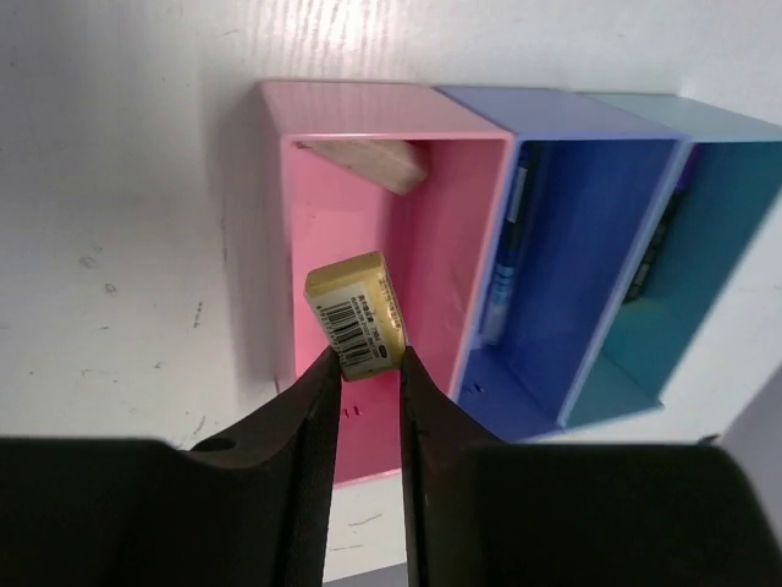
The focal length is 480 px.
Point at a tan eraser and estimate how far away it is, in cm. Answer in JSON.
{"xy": [357, 317], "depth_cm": 13.1}
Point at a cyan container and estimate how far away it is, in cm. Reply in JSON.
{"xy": [733, 196], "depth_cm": 24.6}
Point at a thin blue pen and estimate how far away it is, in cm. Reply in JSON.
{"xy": [507, 263], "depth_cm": 27.4}
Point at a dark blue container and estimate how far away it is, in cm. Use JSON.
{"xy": [587, 184], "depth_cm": 22.9}
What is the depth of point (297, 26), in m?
0.179
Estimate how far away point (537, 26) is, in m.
0.207
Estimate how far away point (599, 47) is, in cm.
22.2
